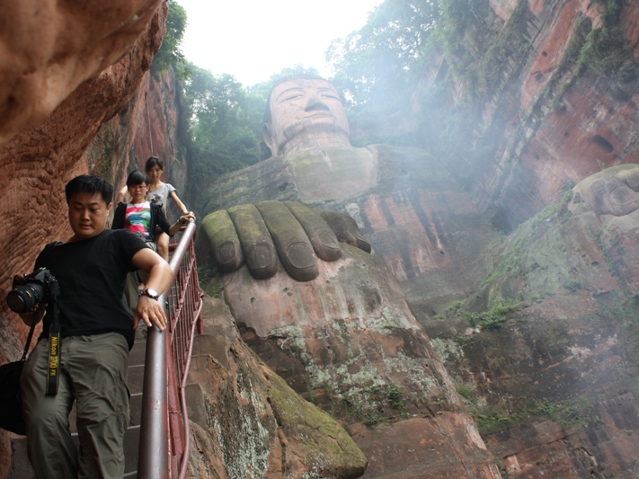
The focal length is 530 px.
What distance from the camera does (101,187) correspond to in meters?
2.52

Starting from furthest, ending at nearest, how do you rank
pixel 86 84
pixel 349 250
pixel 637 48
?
pixel 637 48 > pixel 349 250 > pixel 86 84

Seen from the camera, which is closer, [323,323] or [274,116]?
[323,323]

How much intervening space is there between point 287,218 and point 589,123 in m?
8.99

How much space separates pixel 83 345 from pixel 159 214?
2.11 m

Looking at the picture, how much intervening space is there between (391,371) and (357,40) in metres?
27.3

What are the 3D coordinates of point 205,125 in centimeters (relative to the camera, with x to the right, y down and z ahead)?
(-516, -516, 2410)

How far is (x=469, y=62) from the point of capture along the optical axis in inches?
751

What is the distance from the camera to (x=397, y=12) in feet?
88.0

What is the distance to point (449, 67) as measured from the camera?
2052 centimetres

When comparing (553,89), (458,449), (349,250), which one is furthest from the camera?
(553,89)

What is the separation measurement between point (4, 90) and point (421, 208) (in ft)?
54.2

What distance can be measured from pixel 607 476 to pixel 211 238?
7.63 metres

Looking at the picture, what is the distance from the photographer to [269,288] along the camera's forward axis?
8.81 meters

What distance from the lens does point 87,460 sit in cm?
198

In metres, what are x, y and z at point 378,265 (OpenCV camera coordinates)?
(1.11, 0.49, 9.94)

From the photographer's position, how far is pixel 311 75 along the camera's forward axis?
23.4 metres

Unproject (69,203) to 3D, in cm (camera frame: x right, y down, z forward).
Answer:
(-116, -17, 249)

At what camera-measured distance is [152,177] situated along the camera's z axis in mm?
4799

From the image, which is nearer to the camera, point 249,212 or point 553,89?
point 249,212

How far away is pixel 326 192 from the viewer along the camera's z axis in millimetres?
17467

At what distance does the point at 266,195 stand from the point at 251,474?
14.0 m

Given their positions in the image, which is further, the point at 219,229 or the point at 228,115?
the point at 228,115
